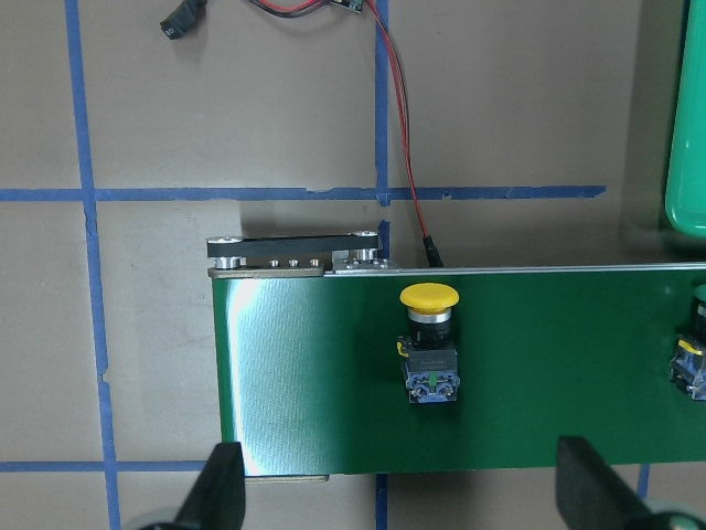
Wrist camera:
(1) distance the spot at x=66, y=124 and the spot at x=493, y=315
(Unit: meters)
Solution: approx. 0.364 m
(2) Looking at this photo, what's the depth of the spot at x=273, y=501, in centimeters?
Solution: approx. 46.5 cm
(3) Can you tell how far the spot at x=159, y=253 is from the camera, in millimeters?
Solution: approx. 426 mm
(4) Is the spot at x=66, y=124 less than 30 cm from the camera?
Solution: no
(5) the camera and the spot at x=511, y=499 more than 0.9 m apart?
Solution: no
